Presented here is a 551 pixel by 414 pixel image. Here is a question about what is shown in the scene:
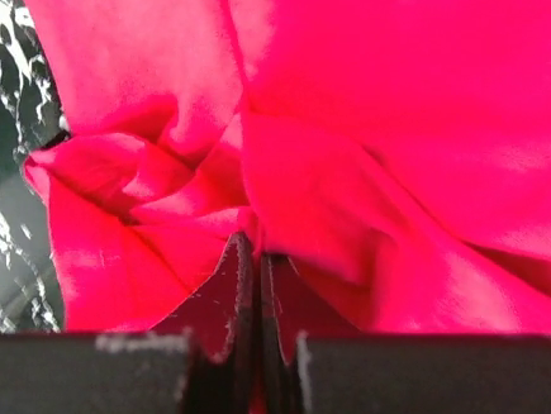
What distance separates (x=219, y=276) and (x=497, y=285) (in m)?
0.073

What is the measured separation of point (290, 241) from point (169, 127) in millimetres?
59

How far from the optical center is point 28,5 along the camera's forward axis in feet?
0.528

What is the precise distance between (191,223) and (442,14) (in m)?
0.098

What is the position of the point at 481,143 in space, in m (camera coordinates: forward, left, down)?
(0.122, -0.051, -0.016)

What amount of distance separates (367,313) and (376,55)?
0.070 meters

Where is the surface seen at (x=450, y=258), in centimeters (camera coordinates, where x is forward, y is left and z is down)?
(13.2, -4.6, 1.4)

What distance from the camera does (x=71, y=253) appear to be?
17.2 centimetres

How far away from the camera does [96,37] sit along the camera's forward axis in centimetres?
15.5

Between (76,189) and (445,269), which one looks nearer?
(445,269)

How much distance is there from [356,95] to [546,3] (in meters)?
0.047

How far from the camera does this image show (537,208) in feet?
0.412

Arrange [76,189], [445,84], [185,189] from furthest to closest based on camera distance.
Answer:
[76,189]
[185,189]
[445,84]

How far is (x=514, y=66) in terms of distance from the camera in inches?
4.34

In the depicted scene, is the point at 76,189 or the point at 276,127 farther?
the point at 76,189

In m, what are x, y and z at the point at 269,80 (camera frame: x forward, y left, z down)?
(0.137, 0.002, -0.035)

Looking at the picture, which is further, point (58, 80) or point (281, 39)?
point (58, 80)

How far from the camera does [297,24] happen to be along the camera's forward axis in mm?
124

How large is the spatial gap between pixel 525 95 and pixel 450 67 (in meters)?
0.018

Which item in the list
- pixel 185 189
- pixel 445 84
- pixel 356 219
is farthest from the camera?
pixel 185 189

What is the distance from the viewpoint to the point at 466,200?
0.427 feet

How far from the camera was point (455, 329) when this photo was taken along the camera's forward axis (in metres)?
0.135

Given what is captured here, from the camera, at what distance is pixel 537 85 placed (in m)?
0.111
